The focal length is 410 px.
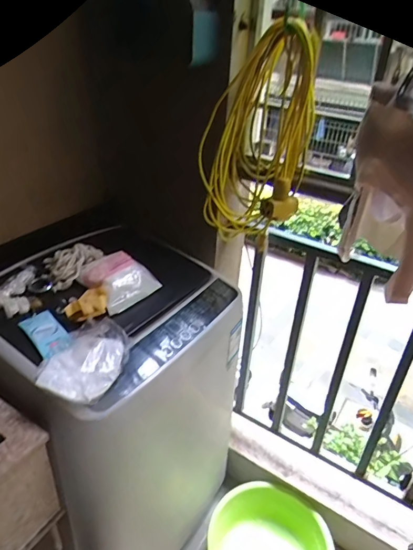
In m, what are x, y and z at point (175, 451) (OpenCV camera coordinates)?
(-0.095, 0.548, 1.275)

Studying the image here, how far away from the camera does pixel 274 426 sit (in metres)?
1.326

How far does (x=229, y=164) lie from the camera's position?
3.085 feet

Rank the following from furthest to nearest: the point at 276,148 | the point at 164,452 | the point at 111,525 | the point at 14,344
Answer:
the point at 164,452, the point at 111,525, the point at 276,148, the point at 14,344

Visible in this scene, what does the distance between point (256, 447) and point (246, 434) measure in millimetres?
57

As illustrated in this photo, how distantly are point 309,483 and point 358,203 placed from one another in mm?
946

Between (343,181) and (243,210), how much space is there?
0.250m

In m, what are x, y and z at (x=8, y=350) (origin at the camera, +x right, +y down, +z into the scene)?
(-0.351, 0.134, 0.728)

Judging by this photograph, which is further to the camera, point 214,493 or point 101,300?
point 214,493

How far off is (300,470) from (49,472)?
86.6cm

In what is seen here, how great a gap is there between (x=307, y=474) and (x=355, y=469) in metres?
0.156

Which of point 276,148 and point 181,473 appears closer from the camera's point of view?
point 276,148

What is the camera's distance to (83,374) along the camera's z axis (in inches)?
26.75

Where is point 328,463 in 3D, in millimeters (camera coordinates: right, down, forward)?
(371, 576, 1251)

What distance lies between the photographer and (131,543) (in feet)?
3.767

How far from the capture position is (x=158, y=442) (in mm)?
1241

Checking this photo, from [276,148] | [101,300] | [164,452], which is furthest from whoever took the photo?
[164,452]

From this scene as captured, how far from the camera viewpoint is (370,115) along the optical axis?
2.120ft

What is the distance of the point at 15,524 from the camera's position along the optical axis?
2.189 feet

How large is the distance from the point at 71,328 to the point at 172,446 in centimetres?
68.3

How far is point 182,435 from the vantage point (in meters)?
1.283

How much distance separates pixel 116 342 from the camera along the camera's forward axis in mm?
732

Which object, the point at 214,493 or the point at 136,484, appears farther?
the point at 214,493
